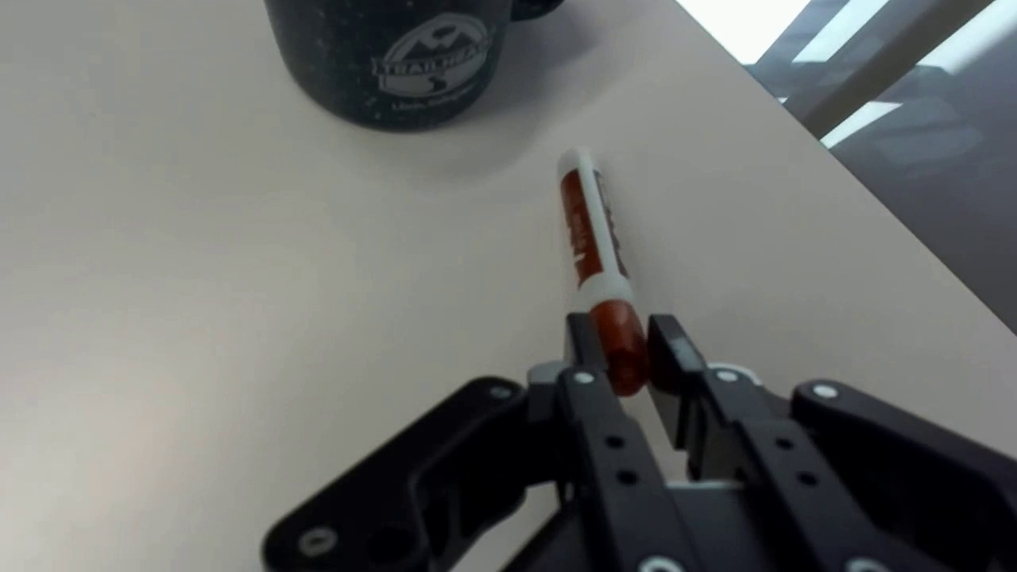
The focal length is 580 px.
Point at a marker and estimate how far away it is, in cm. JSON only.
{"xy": [605, 287], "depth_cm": 19.0}
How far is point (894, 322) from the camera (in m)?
0.265
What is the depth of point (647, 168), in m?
0.268
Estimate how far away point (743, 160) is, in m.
0.279
